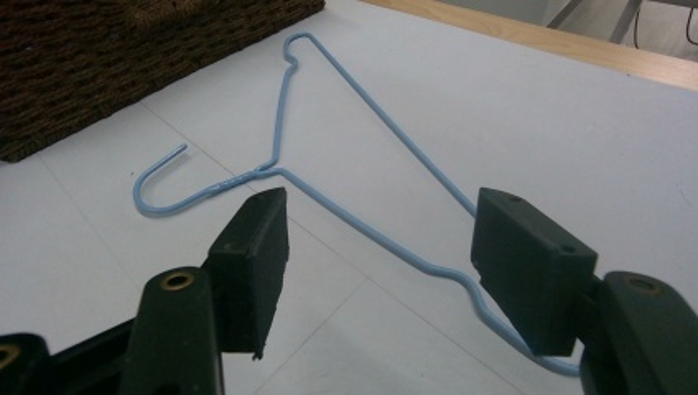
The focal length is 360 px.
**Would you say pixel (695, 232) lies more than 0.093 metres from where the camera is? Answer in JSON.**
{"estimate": true}

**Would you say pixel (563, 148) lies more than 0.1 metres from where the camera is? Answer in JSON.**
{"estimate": true}

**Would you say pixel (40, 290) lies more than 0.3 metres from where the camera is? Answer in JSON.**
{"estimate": false}

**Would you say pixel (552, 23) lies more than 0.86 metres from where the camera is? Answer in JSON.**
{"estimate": true}

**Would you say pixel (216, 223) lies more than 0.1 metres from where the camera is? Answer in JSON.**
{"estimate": true}

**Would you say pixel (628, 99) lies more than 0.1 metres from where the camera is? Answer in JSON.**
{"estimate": true}

